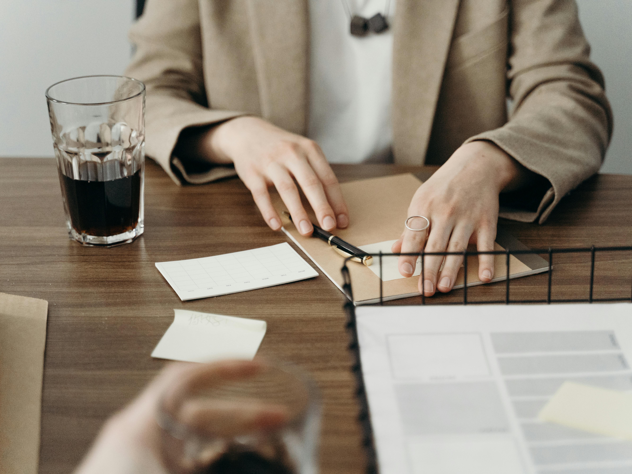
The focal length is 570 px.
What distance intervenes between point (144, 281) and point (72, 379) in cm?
15

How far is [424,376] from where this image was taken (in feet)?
1.19

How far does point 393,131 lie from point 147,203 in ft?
1.59

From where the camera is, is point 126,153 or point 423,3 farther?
point 423,3

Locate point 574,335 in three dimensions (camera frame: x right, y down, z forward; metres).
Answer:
(0.18, 0.07, 0.39)

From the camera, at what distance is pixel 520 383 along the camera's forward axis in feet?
1.16

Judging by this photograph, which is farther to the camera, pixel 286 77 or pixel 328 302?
pixel 286 77

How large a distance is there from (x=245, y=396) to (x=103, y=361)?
247 millimetres

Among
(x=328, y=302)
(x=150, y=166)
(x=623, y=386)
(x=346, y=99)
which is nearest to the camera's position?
(x=623, y=386)

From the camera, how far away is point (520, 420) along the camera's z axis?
0.33 meters

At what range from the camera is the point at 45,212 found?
2.39 feet

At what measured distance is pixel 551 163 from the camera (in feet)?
2.46

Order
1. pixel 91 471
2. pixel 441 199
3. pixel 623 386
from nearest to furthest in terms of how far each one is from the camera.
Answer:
pixel 91 471 < pixel 623 386 < pixel 441 199

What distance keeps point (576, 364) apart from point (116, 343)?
1.15ft

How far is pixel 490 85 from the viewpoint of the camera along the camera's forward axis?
103 centimetres

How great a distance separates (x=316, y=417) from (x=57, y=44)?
2027mm

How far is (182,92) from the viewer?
103cm

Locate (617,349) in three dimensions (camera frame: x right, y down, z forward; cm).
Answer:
(21, 8, 39)

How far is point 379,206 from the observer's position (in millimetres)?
733

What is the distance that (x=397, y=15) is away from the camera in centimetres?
97

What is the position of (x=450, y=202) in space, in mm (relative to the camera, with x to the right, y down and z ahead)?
(153, -39, 648)

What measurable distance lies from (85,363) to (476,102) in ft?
2.76

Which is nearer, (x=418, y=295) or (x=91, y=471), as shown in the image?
(x=91, y=471)
